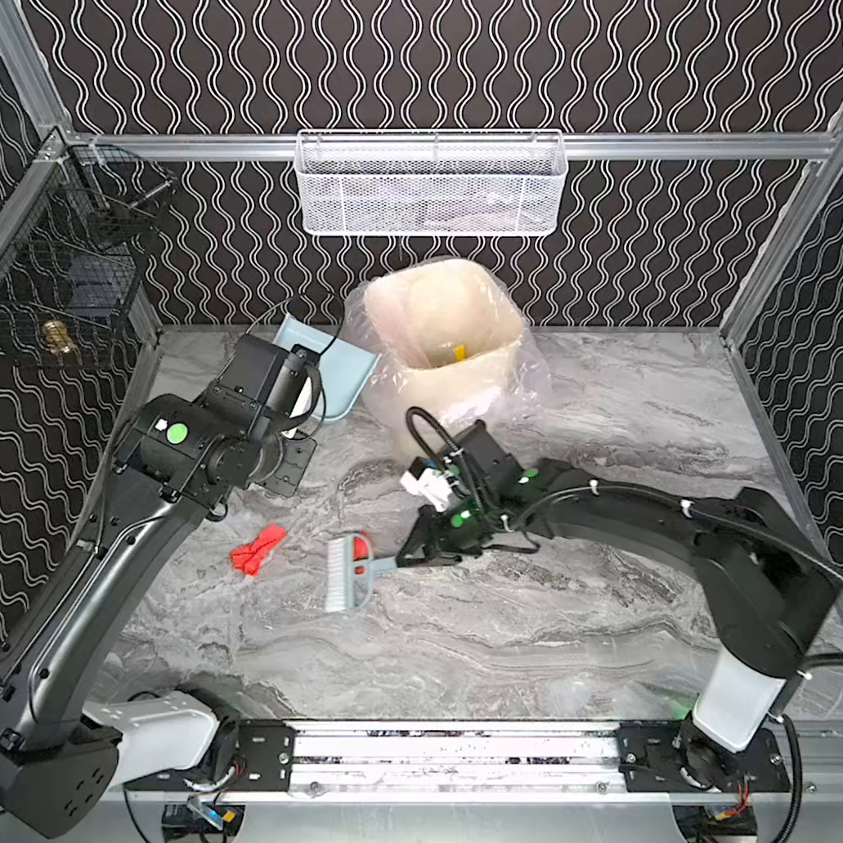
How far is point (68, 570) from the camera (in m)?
0.411
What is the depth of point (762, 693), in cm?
55.3
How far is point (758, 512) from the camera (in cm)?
49.6
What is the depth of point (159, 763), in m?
0.575
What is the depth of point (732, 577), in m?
0.472
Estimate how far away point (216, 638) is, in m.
0.857
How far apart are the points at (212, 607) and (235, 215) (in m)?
0.655
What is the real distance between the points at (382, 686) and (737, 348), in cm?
97.0
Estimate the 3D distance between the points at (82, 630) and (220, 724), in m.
0.320
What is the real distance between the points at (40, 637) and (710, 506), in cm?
51.2
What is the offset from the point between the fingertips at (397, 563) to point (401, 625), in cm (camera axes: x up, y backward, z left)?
-9.7, -3.4, -0.4
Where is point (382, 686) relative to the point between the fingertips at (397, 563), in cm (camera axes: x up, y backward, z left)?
-16.1, 1.3, 2.1
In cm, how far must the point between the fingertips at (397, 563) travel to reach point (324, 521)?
18.6
